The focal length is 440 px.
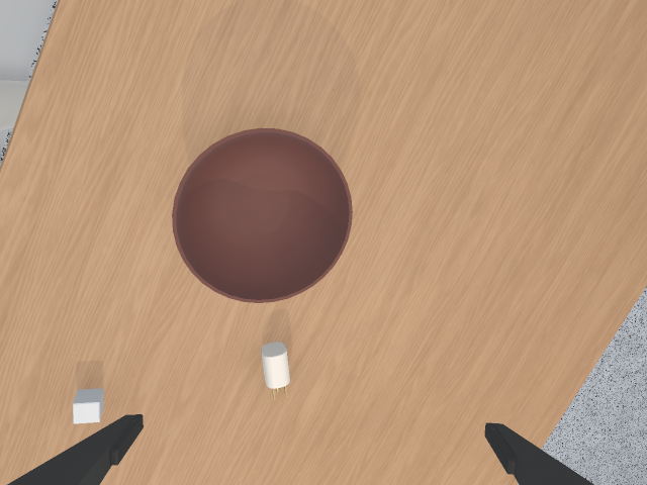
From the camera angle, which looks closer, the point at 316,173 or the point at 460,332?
the point at 316,173

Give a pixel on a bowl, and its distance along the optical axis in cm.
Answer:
(262, 215), 41.2 cm

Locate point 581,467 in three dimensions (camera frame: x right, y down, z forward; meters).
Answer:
(1.257, 1.095, 2.159)

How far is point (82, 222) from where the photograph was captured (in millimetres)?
373

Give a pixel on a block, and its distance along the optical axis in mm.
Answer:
[88,405], 403 mm

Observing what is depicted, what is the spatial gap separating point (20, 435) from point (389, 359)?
0.376 meters

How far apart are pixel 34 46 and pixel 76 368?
927 millimetres

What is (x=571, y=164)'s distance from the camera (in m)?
0.498

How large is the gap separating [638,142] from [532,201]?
150mm

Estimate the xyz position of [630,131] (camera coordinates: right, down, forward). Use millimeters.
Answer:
(351, -127, 508)

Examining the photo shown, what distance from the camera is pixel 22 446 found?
420 mm

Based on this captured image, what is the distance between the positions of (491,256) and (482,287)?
0.039 metres

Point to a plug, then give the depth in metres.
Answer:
(275, 366), 0.440 metres

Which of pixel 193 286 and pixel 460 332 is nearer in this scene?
pixel 193 286

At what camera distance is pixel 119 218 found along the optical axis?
38.1 centimetres

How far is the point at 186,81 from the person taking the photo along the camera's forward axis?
1.188 feet

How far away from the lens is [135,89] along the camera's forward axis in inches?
13.92

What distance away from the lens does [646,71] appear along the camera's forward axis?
48.8 cm

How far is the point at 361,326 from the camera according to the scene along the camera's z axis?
0.487 meters

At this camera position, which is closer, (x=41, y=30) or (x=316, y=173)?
(x=316, y=173)
